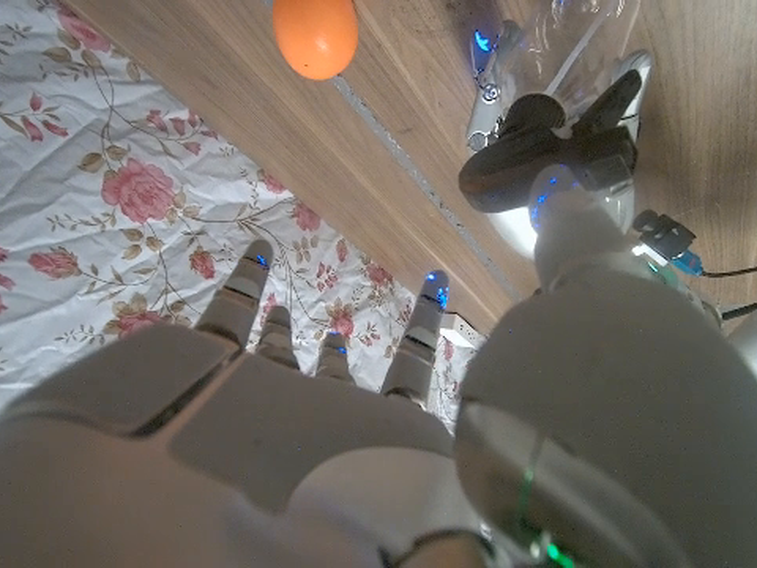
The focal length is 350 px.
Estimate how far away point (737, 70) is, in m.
0.281
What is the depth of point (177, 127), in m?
0.511
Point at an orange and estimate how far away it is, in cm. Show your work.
Position in the image: (316, 24)
Edge pixels: (276, 40), (357, 40)
Size in the image = 357 - 276 = 81 px
Actual size ≈ 6.8 cm
Distance = focal length × actual size / size in the image = 350 × 6.8 / 81 = 29.4 cm
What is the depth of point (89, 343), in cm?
44.2
